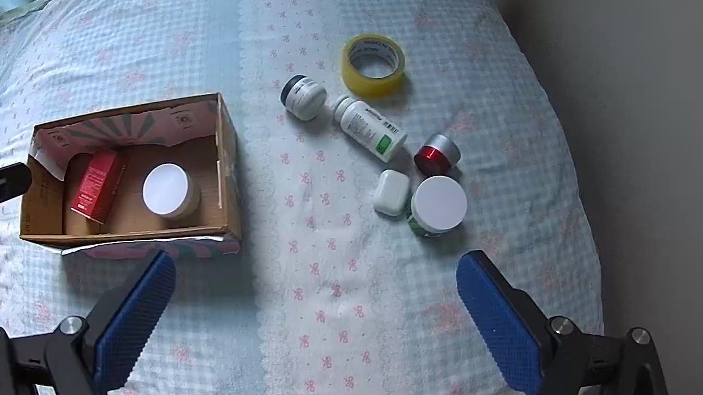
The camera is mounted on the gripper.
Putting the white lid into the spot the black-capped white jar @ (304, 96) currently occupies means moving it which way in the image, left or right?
left
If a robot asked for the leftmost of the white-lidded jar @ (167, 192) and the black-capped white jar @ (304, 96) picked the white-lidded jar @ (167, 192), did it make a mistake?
no
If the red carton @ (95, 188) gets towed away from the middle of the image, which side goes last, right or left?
right
